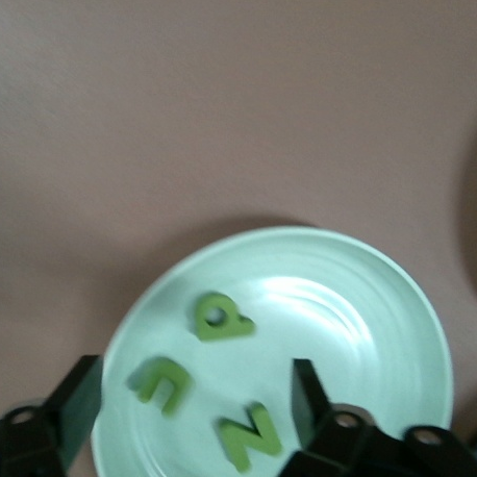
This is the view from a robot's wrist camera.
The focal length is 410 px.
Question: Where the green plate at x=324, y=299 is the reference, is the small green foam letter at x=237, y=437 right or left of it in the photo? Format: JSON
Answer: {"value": "left"}

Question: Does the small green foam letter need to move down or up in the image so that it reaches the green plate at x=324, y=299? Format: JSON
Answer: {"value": "up"}

